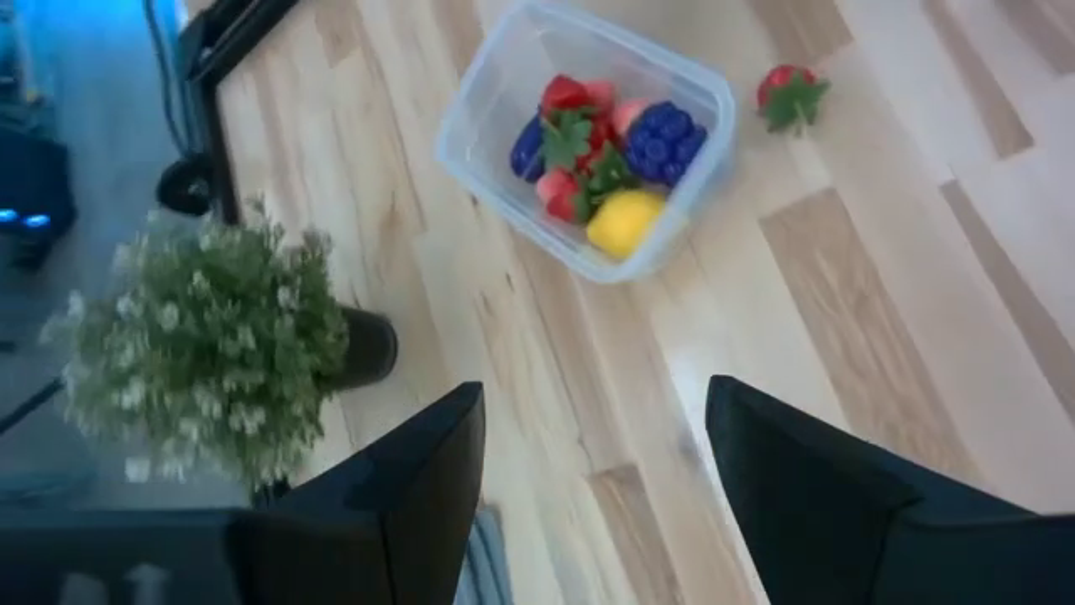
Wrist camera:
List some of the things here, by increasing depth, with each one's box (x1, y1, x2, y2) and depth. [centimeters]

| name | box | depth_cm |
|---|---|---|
| red strawberry | [758, 64, 830, 131] | 30.5 |
| potted plant | [45, 218, 396, 487] | 31.5 |
| purple grape bunch | [625, 101, 707, 188] | 32.1 |
| yellow lemon | [586, 190, 665, 260] | 33.6 |
| red strawberry | [611, 99, 652, 139] | 35.1 |
| red strawberry | [541, 74, 591, 116] | 35.5 |
| clear plastic container | [437, 0, 736, 282] | 35.5 |
| red strawberry | [536, 168, 588, 224] | 36.0 |
| red strawberry | [583, 79, 616, 114] | 36.2 |
| red strawberry | [576, 114, 618, 171] | 36.3 |
| purple grape bunch | [509, 114, 544, 183] | 38.5 |
| blue cloth | [455, 509, 514, 605] | 40.5 |

